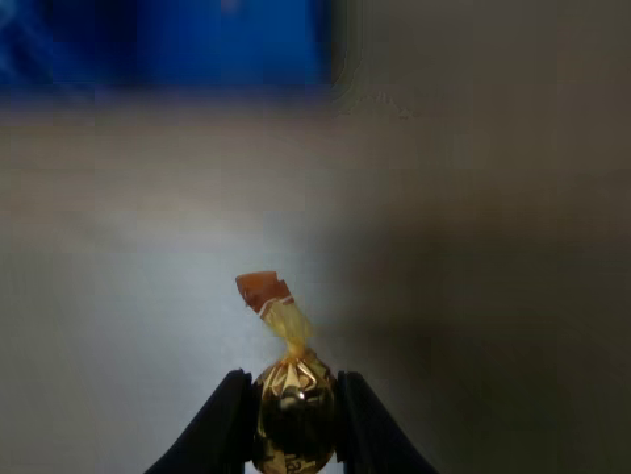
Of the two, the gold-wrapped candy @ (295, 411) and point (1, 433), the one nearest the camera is the gold-wrapped candy @ (295, 411).
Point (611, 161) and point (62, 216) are 25.7 centimetres apart.
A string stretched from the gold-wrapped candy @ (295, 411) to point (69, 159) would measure 18.2 centimetres.
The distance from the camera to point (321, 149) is 20.2 centimetres.
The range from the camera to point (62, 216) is 20.3 centimetres.
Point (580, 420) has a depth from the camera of 19.0 centimetres.
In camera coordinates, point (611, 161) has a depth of 19.8 centimetres.
